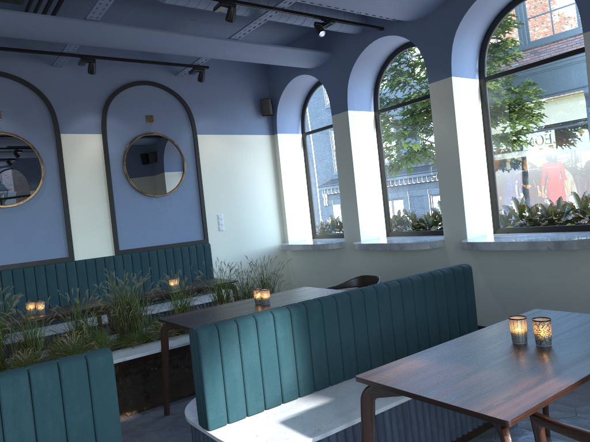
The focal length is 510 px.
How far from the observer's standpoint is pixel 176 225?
6917 millimetres

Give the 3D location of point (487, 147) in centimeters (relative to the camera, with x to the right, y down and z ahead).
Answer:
(208, -80, 553)

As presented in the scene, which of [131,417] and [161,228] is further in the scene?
[161,228]

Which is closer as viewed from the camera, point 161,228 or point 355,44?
point 355,44

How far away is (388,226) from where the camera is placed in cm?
680

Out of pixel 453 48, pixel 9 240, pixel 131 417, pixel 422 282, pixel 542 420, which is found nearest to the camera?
pixel 542 420

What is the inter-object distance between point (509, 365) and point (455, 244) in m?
3.44

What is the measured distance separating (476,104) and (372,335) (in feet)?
11.1

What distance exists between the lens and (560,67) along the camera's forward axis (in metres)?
4.85

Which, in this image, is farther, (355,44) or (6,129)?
(355,44)

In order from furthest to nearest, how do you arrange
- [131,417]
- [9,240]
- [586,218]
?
1. [9,240]
2. [586,218]
3. [131,417]

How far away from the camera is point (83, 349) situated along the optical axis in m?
4.00

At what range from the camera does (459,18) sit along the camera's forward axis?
511cm

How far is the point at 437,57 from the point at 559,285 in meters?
2.58

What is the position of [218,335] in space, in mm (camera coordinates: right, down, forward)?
(-379, 566, 2516)

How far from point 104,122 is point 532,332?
5.56m

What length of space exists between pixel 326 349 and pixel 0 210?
454 centimetres

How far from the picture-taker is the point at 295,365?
2776 millimetres

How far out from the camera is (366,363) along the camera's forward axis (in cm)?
308

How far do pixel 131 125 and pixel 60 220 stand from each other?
1.51 metres

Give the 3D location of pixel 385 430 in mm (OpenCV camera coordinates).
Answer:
(461, 1067, 2596)

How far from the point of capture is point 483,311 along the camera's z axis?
5.20 meters

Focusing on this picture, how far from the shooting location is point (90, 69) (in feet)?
19.0
